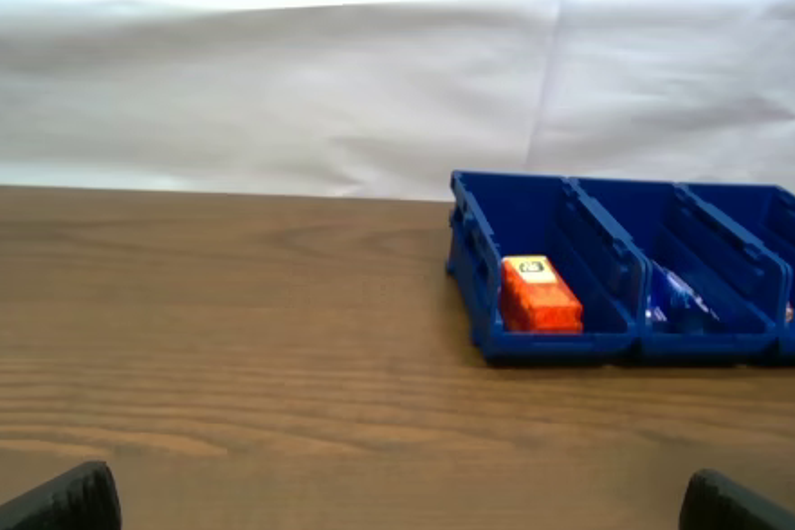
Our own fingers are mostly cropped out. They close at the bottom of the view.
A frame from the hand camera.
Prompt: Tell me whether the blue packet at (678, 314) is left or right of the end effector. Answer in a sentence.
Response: The side of the gripper that the blue packet at (678, 314) is on is the right.

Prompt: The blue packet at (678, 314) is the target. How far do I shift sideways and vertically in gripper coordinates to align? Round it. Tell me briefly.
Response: It's 19 centimetres to the right and 13 centimetres down.

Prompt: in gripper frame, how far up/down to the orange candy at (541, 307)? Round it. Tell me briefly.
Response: Shift 11 centimetres down.

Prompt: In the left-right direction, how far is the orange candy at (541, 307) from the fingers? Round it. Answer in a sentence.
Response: The side-to-side move that centers the gripper on the orange candy at (541, 307) is 8 centimetres to the right.

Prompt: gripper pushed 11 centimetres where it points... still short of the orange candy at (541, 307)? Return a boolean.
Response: True

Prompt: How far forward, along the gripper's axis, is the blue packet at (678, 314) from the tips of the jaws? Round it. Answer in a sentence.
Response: The approach-axis offset between the TCP and the blue packet at (678, 314) is 31 centimetres.

